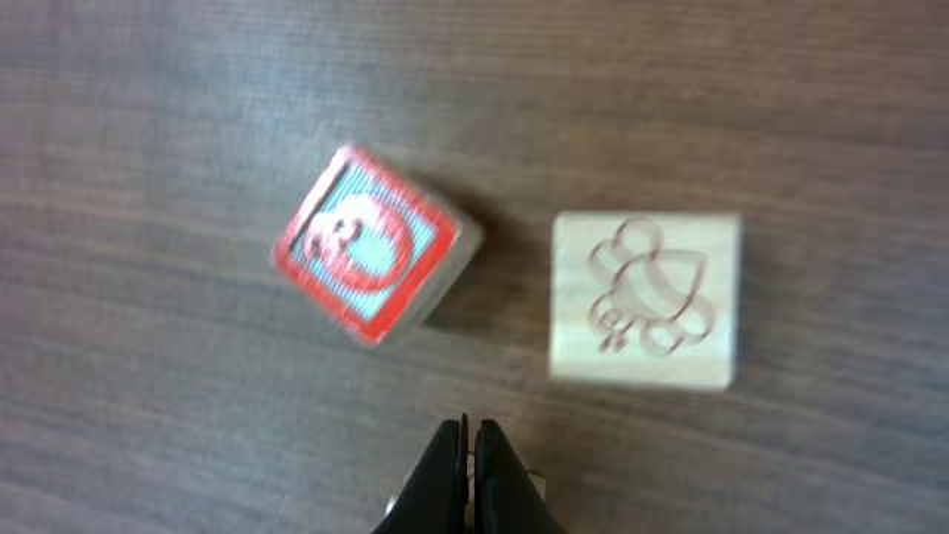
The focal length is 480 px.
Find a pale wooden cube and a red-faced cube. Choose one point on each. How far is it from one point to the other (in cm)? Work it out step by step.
Pale wooden cube: pixel (647, 269), depth ≈ 8.2 cm
Red-faced cube: pixel (377, 244), depth ≈ 9.2 cm
Difference across the image ≈ 4.8 cm
Depth difference = 9.2 - 8.2 = 1.0 cm
Distance = √(difference across the image² + depth difference²) = √(4.8² + 1.0²) = 4.9 cm
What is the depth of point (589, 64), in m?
0.111
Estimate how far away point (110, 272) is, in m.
0.143
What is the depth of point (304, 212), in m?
0.095
